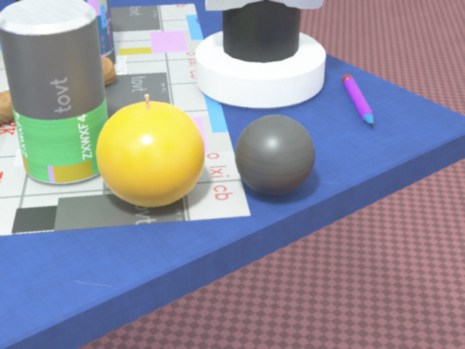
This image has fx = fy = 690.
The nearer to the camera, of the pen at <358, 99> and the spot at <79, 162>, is the spot at <79, 162>.
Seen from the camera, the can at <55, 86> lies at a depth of 46 cm.
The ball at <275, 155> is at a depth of 46 cm.
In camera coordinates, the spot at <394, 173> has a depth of 54 cm.
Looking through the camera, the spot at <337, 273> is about 135 cm away.
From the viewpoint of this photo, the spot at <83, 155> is 49 cm away.
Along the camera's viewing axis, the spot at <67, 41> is 45 cm out.
